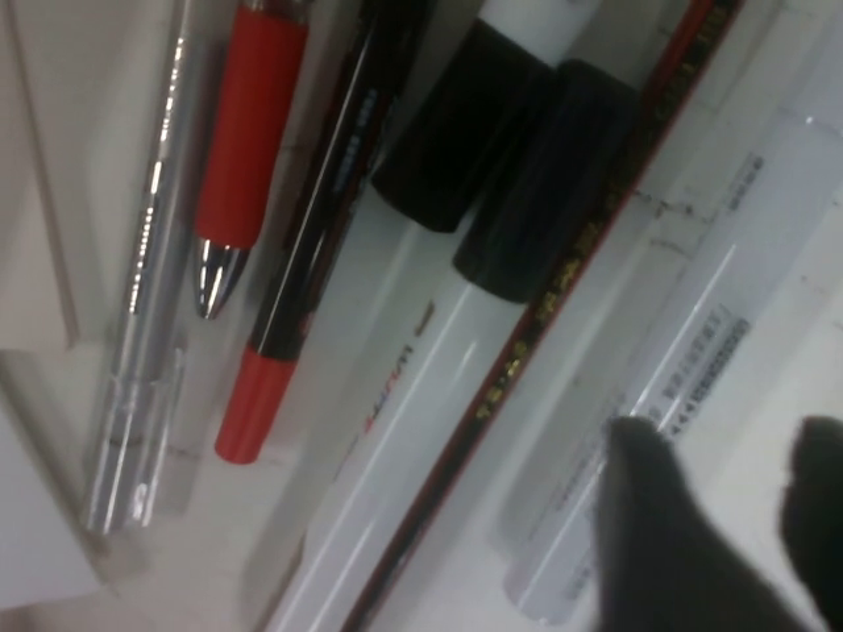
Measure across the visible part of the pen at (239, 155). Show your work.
Actual size ≈ 1.1 cm
Edge pixels: (211, 149), (274, 163)
Apparent size = √((274 − 211)² + (163 − 149)²) = 65 px
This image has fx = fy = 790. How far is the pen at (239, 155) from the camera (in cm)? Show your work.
Depth = focal length × actual size ÷ apparent size = 790 × 1.1 ÷ 65 = 13.4 cm
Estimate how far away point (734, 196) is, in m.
0.145
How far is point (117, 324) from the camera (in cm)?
15.9
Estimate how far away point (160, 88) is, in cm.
14.3
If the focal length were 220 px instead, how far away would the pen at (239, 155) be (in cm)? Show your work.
Depth = focal length × actual size ÷ apparent size = 220 × 1.1 ÷ 65 = 3.7 cm
